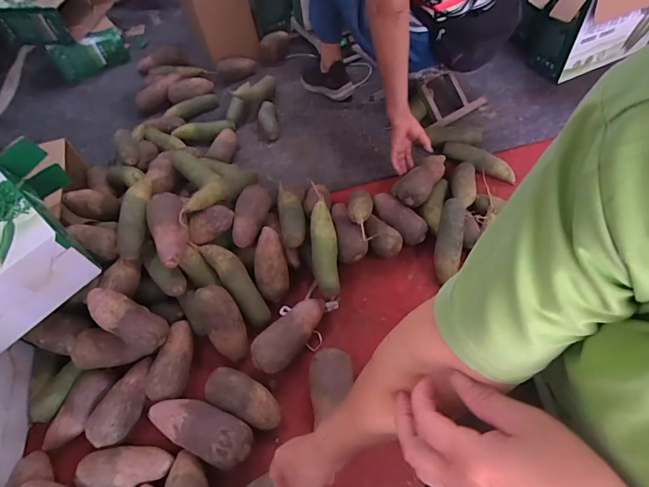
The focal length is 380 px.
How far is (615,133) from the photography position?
163 mm

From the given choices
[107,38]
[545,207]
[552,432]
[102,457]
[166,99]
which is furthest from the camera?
[107,38]

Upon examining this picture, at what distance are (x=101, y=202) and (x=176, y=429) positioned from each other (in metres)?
0.600

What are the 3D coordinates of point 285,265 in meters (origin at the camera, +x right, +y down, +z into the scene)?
(-0.082, 0.046, 0.813)

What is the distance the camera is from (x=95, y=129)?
1.230 meters

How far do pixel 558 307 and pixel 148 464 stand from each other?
702 millimetres

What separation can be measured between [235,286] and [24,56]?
149.8 cm

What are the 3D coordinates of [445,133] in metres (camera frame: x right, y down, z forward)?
(0.337, -0.307, 1.066)

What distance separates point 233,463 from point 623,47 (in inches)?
62.75

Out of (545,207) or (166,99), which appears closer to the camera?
(545,207)

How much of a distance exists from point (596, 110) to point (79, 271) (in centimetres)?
81.2

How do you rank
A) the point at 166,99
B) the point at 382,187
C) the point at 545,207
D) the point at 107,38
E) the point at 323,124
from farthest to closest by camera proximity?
1. the point at 107,38
2. the point at 166,99
3. the point at 323,124
4. the point at 382,187
5. the point at 545,207

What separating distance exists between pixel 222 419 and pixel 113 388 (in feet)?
0.755

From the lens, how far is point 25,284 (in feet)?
2.145

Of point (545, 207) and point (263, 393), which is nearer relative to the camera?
point (545, 207)

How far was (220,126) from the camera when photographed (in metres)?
1.221

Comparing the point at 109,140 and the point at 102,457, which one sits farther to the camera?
the point at 109,140

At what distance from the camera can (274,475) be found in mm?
474

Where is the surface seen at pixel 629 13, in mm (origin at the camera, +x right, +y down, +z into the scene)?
(894, -673, 1118)

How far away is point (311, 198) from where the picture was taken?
904 mm

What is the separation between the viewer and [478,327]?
0.793 ft

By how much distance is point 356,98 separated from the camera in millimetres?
1266

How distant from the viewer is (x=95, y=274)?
2.480 feet
